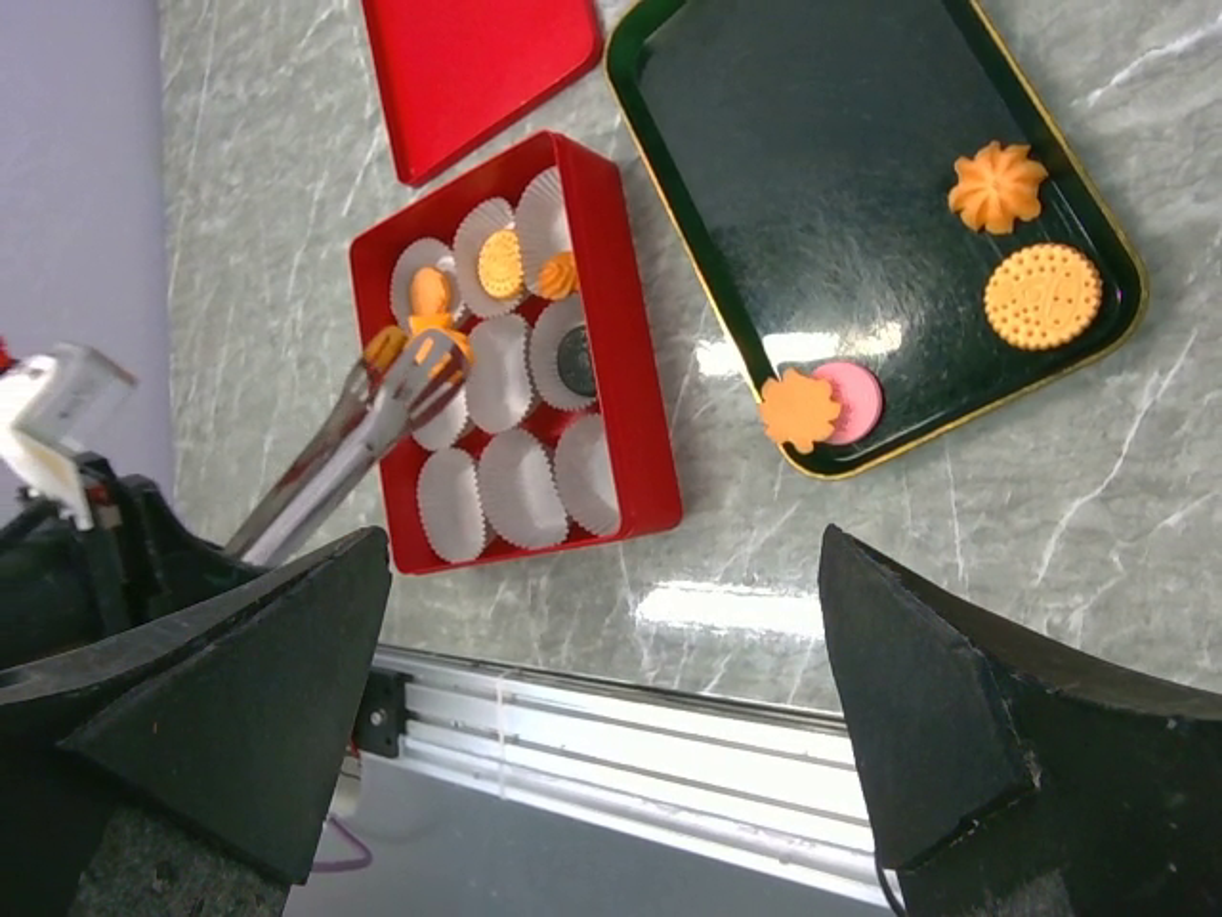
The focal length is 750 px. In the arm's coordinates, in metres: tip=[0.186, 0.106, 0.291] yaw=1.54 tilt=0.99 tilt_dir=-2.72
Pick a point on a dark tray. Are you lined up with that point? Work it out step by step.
Dark tray: pixel (804, 128)
Going straight down, the gripper lands at: (930, 478)
Gap right in the image ≈ -0.068 m
Gap up in the image ≈ 0.193 m
Image right, in the arm's axes = (cos(yaw), sin(yaw)) = (cos(1.54), sin(1.54)) = (0.031, 1.000)
Image up, in the arm's axes = (-sin(yaw), cos(yaw)) = (-1.000, 0.031)
Move = gap right × image right + gap up × image up = -0.068 × (0.031, 1.000) + 0.193 × (-1.000, 0.031) = (-0.195, -0.062) m
Target = tip + move = (0.186, 0.106) + (-0.195, -0.062) = (-0.009, 0.044) m
Length of the move = √((-0.195)² + (-0.062)²) = 0.205 m
Lined up (within 0.02 m)? 0.205 ≥ 0.02, so no
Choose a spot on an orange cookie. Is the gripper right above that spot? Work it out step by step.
Orange cookie: pixel (1045, 291)
Going straight down, the gripper lands at: (930, 478)
Gap right in the image ≈ 0.053 m
Gap up in the image ≈ 0.089 m
Image right, in the arm's axes = (cos(yaw), sin(yaw)) = (cos(1.54), sin(1.54)) = (0.031, 1.000)
Image up, in the arm's axes = (-sin(yaw), cos(yaw)) = (-1.000, 0.031)
Move = gap right × image right + gap up × image up = 0.053 × (0.031, 1.000) + 0.089 × (-1.000, 0.031) = (-0.087, 0.056) m
Target = tip + move = (0.186, 0.106) + (-0.087, 0.056) = (0.099, 0.162) m
Length of the move = √((-0.087)² + 0.056²) = 0.103 m
Lined up (within 0.02 m)? 0.103 ≥ 0.02, so no
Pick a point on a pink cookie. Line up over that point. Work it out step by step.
Pink cookie: pixel (854, 386)
Going straight down, the gripper lands at: (930, 478)
Gap right in the image ≈ -0.036 m
Gap up in the image ≈ 0.048 m
Image right, in the arm's axes = (cos(yaw), sin(yaw)) = (cos(1.54), sin(1.54)) = (0.031, 1.000)
Image up, in the arm's axes = (-sin(yaw), cos(yaw)) = (-1.000, 0.031)
Move = gap right × image right + gap up × image up = -0.036 × (0.031, 1.000) + 0.048 × (-1.000, 0.031) = (-0.049, -0.035) m
Target = tip + move = (0.186, 0.106) + (-0.049, -0.035) = (0.137, 0.071) m
Length of the move = √((-0.049)² + (-0.035)²) = 0.060 m
Already lined up (within 0.02 m)? 0.060 ≥ 0.02, so no
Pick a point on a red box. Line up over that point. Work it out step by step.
Red box: pixel (617, 325)
Going straight down, the gripper lands at: (930, 478)
Gap right in the image ≈ -0.170 m
Gap up in the image ≈ 0.087 m
Image right, in the arm's axes = (cos(yaw), sin(yaw)) = (cos(1.54), sin(1.54)) = (0.031, 1.000)
Image up, in the arm's axes = (-sin(yaw), cos(yaw)) = (-1.000, 0.031)
Move = gap right × image right + gap up × image up = -0.170 × (0.031, 1.000) + 0.087 × (-1.000, 0.031) = (-0.092, -0.167) m
Target = tip + move = (0.186, 0.106) + (-0.092, -0.167) = (0.094, -0.061) m
Length of the move = √((-0.092)² + (-0.167)²) = 0.191 m
Already lined up (within 0.02 m)? 0.191 ≥ 0.02, so no
